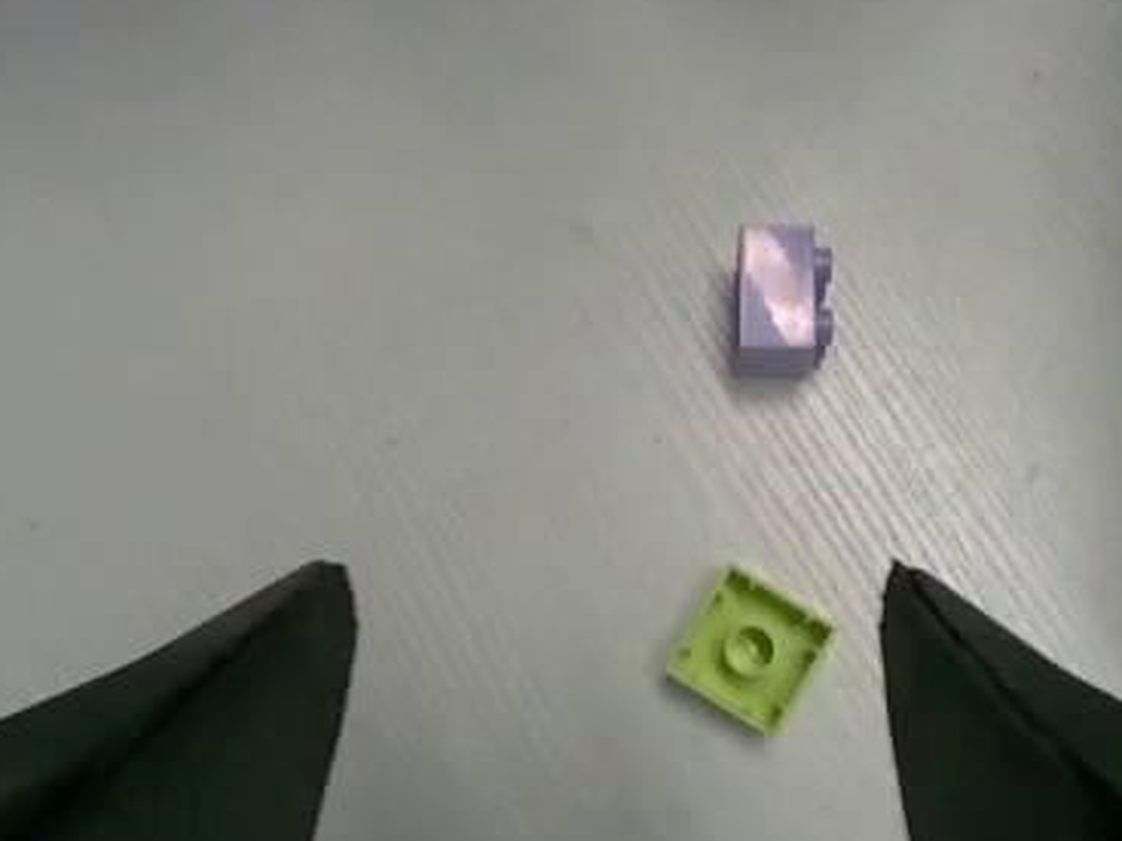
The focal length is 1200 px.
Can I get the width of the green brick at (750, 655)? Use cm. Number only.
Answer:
3.2
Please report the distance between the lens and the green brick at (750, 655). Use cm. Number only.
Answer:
30.6
